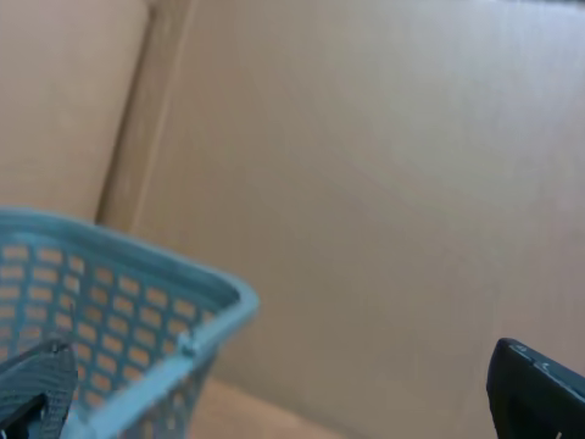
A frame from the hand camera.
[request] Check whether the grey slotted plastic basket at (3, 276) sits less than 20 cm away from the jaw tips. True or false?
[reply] False
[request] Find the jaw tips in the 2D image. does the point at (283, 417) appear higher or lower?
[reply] Lower
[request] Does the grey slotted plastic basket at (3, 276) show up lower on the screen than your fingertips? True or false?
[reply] False
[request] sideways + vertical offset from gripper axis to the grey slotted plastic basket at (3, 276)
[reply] Left by 28.7 cm, down by 16.3 cm
